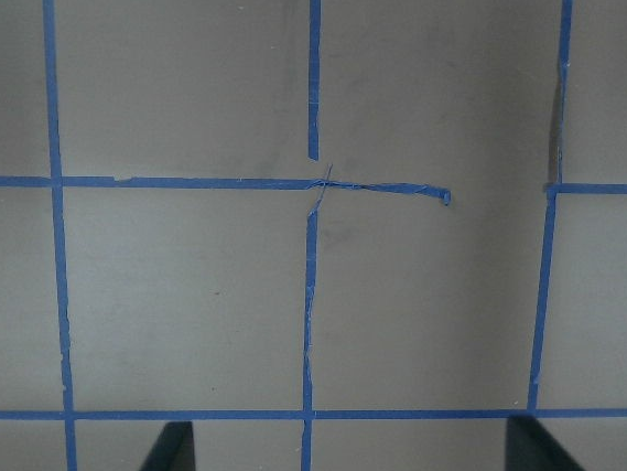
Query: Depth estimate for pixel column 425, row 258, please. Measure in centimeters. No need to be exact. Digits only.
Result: 51
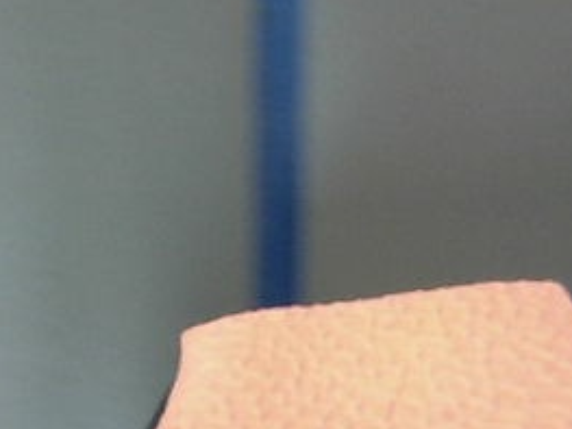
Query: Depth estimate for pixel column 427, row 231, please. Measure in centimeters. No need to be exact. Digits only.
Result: 19
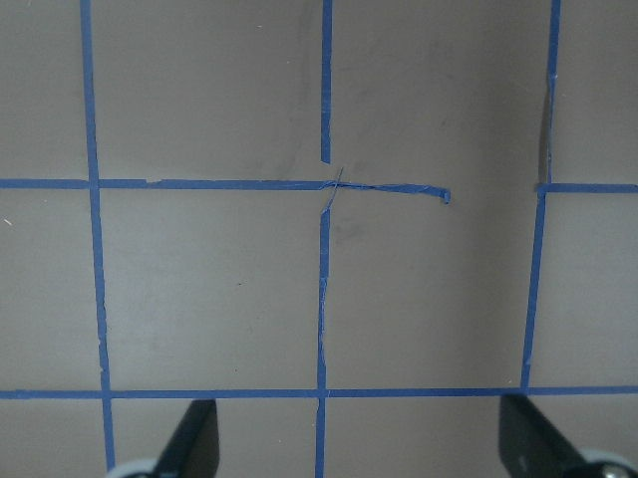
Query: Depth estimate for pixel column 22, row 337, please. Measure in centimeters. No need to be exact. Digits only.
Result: 51
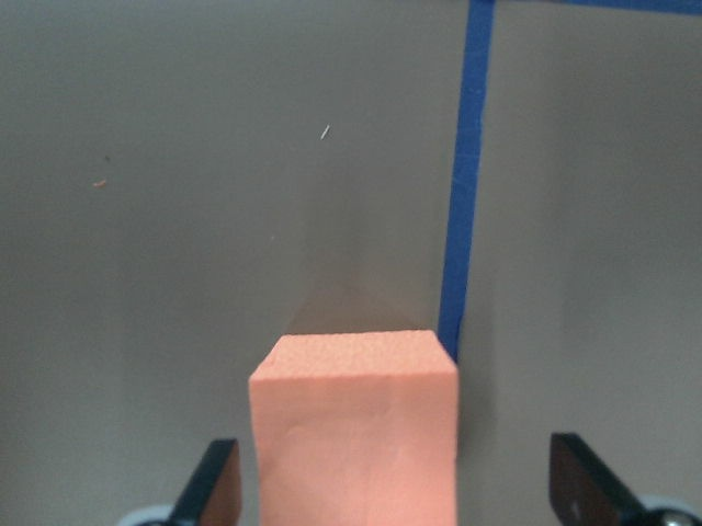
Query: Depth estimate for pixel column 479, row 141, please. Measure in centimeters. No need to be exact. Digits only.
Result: 20
